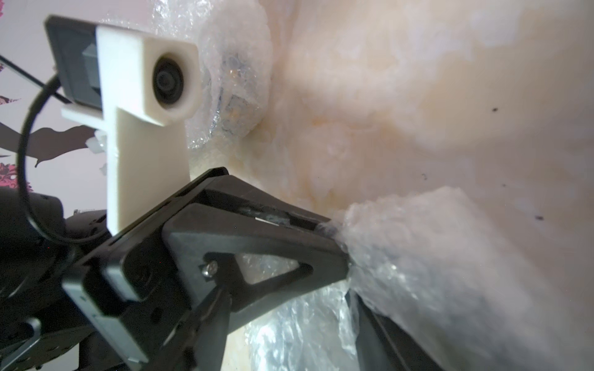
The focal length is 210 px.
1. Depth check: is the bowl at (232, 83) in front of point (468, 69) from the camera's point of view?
nope
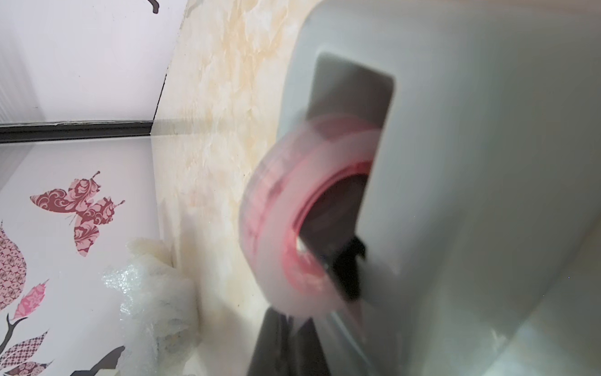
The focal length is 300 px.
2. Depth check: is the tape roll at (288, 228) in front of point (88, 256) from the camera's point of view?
yep
